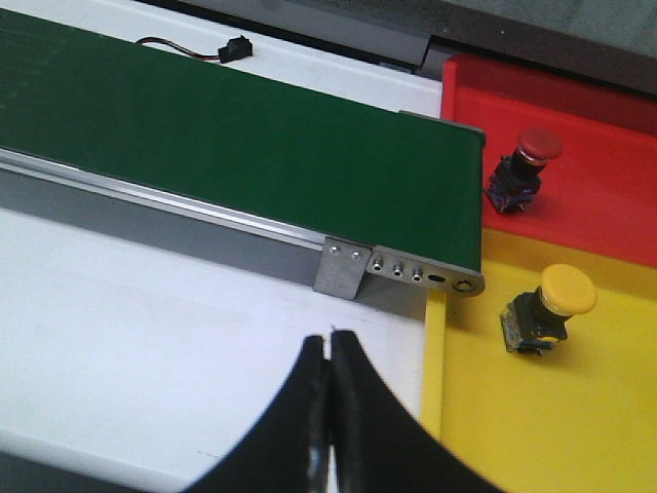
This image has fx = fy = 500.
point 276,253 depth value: 417mm
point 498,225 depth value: 422mm
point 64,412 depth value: 318mm
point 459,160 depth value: 409mm
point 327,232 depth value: 346mm
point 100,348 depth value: 346mm
